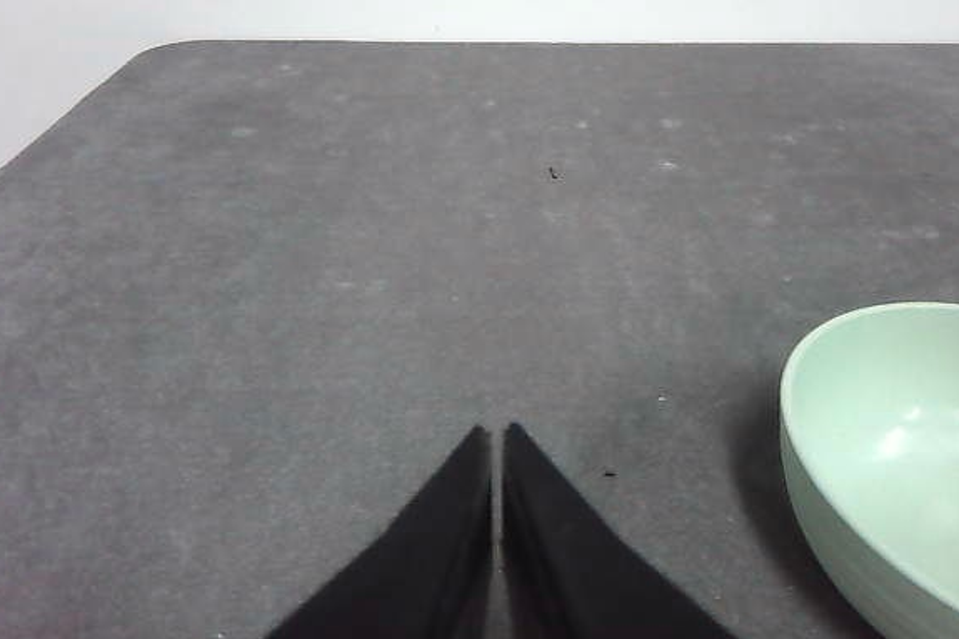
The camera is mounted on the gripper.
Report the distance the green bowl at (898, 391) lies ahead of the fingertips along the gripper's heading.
about 0.133 meters

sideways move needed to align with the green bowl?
0.141 meters right

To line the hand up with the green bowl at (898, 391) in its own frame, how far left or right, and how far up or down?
0.141 meters right / 0.066 meters down

